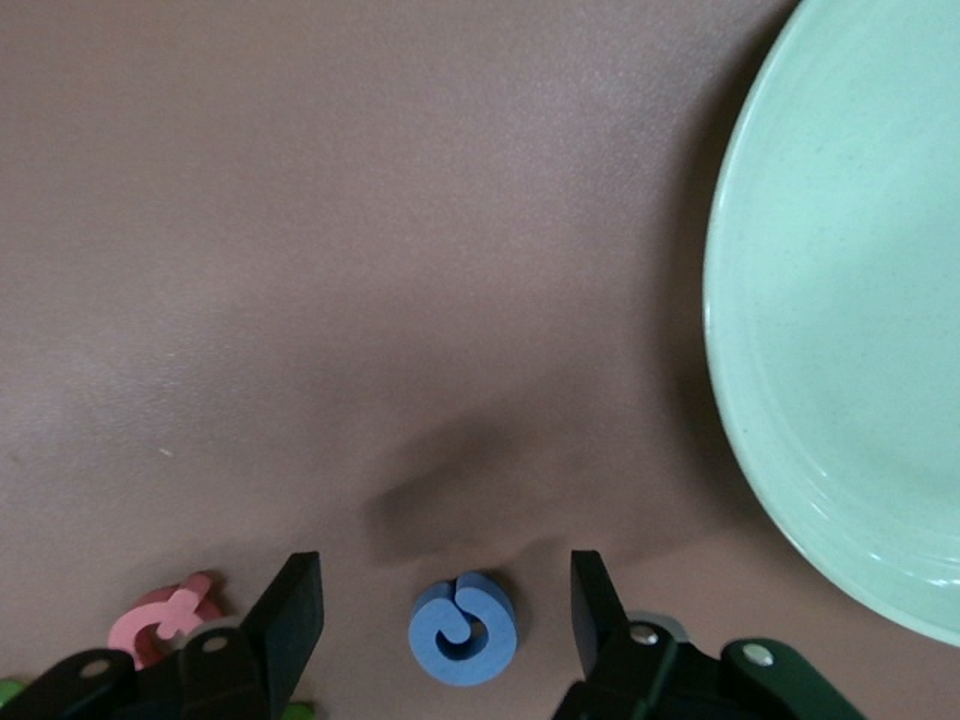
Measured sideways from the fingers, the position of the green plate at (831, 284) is 0.10 meters to the right.
